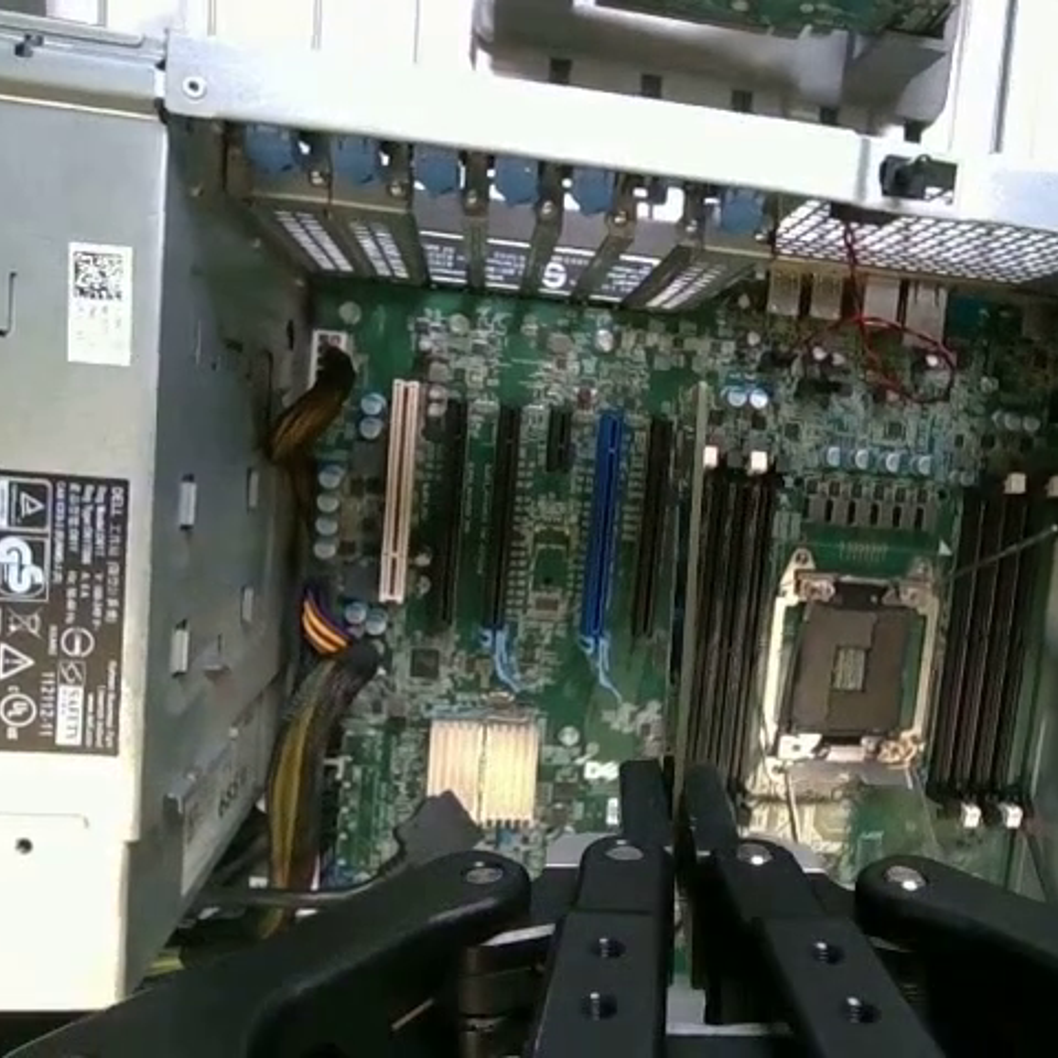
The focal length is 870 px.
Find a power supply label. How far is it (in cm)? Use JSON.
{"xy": [5, 609], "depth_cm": 19.3}
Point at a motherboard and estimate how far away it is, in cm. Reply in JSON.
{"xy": [556, 552], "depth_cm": 35.8}
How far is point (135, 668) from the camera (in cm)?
20.1
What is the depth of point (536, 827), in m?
0.365
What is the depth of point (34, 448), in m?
0.191
